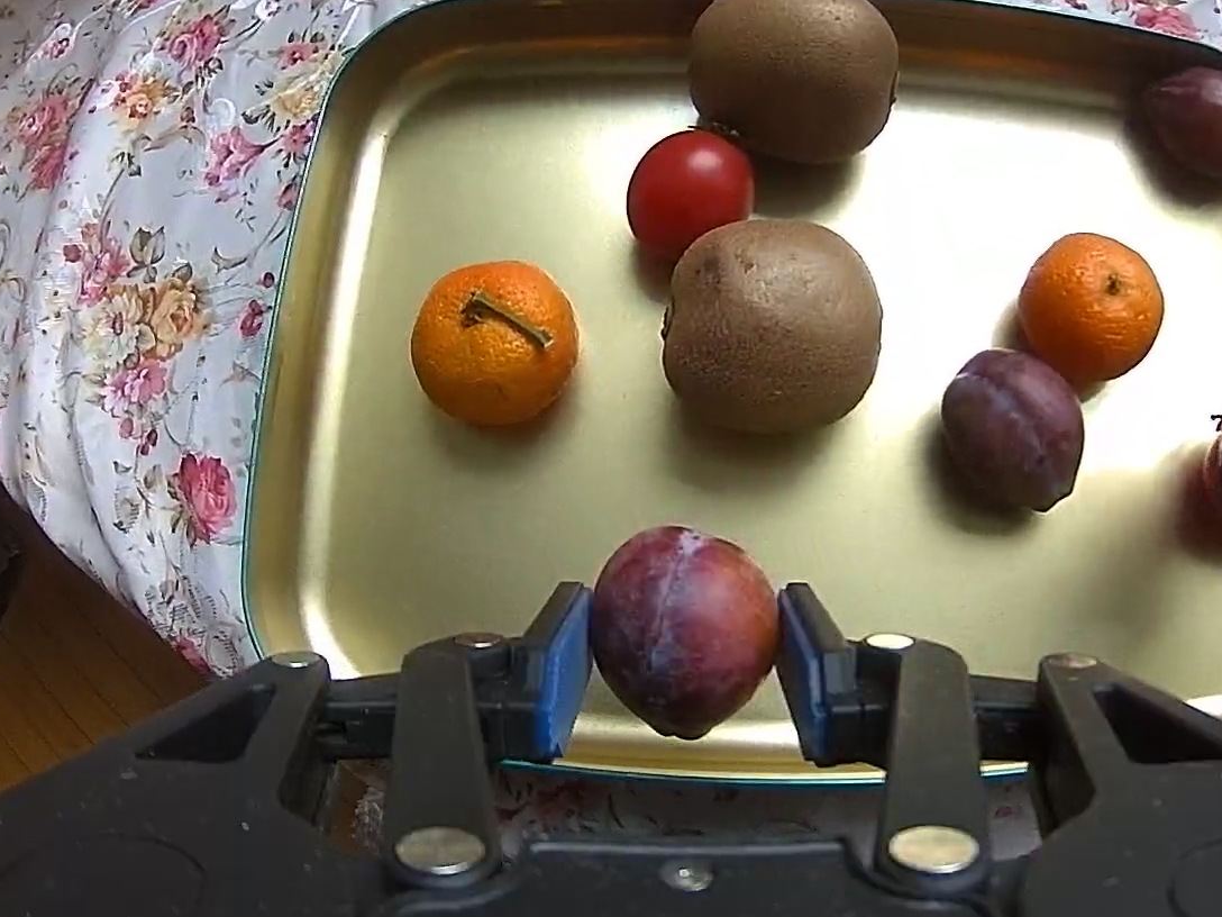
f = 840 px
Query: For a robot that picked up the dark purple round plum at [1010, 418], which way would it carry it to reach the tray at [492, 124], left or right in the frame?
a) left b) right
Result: a
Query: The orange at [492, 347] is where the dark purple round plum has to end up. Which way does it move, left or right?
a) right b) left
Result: b
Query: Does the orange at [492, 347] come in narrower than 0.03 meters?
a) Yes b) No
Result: b
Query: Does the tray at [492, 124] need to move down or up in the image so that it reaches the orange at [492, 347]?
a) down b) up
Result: a
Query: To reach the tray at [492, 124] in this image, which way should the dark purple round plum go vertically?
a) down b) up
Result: b
